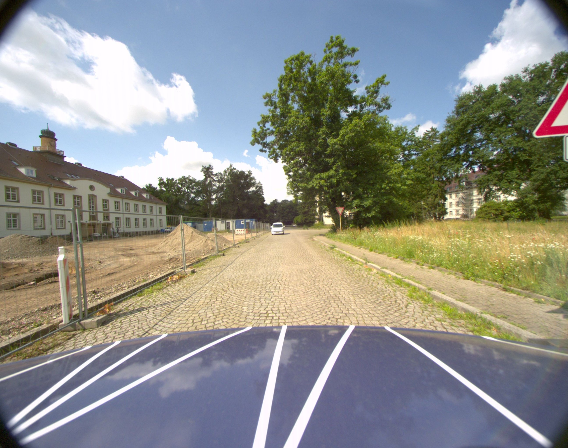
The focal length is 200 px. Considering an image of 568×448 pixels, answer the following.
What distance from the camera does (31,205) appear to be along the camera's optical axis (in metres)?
30.3

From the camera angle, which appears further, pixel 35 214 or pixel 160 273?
pixel 35 214

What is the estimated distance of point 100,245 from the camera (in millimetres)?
26809

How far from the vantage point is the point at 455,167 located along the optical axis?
127ft

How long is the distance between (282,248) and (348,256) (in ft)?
16.4

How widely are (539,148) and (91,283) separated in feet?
35.7

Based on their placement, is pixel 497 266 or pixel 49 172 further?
pixel 49 172

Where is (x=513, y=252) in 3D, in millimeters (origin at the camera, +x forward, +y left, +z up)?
(4663, -5339, -618)

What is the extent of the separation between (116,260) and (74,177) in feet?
139

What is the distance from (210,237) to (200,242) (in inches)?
61.8

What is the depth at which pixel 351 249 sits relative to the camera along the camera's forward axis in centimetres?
1094

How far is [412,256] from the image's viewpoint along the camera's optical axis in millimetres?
6924

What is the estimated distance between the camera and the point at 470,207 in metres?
73.2

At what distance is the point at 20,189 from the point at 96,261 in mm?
31934

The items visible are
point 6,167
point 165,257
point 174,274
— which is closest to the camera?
point 174,274

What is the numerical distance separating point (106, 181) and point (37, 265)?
150 feet

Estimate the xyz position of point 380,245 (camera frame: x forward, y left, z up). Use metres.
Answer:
(9.61, -4.60, -0.95)

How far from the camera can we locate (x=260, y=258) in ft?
31.3

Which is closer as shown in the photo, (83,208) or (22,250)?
(22,250)

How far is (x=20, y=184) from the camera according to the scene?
29.2 meters

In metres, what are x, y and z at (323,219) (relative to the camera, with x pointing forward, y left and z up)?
(59.40, -11.37, 1.91)

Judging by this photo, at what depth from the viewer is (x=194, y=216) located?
78.3 metres

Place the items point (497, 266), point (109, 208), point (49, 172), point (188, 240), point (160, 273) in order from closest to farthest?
point (497, 266)
point (160, 273)
point (188, 240)
point (49, 172)
point (109, 208)
